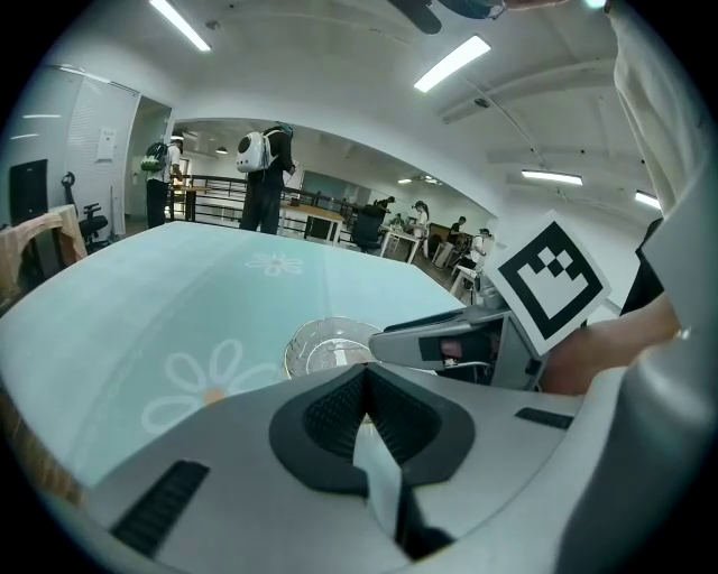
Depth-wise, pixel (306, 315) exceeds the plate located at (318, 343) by 0.08 metres.
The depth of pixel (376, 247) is 2.97 metres.
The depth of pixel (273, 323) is 0.25 metres.
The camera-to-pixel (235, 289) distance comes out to 0.29 metres.
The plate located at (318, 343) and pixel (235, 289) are 0.21 metres apart.
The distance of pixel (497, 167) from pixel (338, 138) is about 3.88 metres.
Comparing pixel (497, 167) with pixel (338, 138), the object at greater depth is pixel (497, 167).
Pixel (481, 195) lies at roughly 3.32 metres from the camera.
